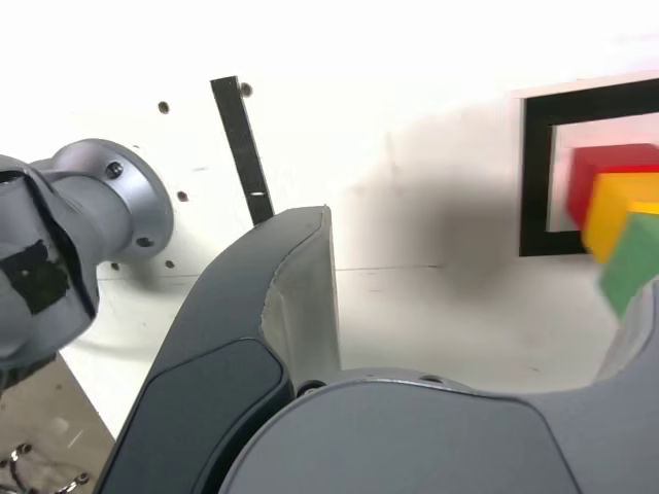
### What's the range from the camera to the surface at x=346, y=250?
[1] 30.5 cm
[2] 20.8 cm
1

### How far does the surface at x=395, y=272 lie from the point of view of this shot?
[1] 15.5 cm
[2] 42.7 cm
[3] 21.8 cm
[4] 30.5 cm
4

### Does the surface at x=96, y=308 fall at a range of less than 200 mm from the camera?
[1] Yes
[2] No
2

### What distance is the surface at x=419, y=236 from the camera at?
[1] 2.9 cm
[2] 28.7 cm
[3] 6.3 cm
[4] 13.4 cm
2

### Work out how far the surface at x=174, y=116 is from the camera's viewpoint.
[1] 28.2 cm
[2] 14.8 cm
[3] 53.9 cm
1

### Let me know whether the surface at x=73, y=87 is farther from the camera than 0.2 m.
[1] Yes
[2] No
1

